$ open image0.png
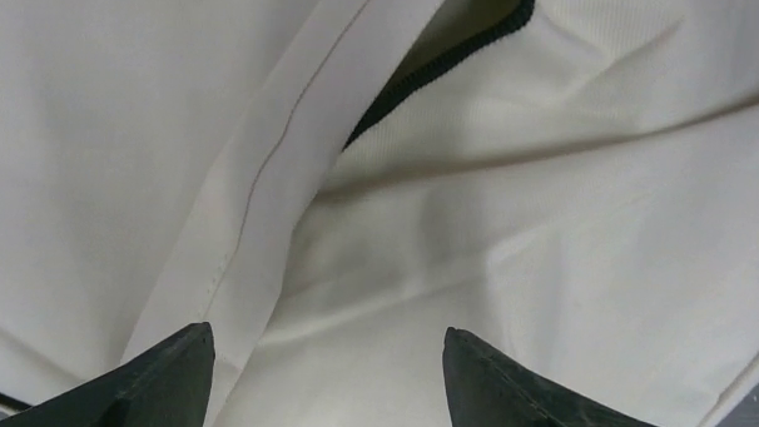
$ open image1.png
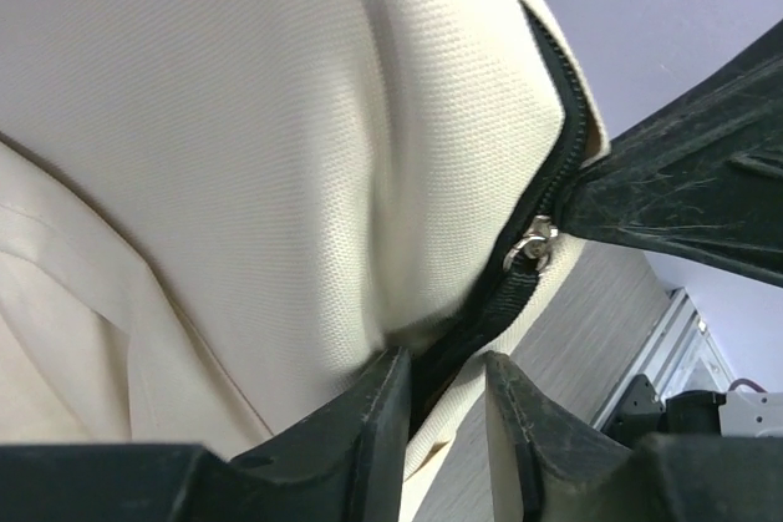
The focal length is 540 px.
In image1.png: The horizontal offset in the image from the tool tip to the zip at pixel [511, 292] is 17 mm right.
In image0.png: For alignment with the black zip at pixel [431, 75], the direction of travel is right.
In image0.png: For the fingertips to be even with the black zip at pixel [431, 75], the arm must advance 54 mm.
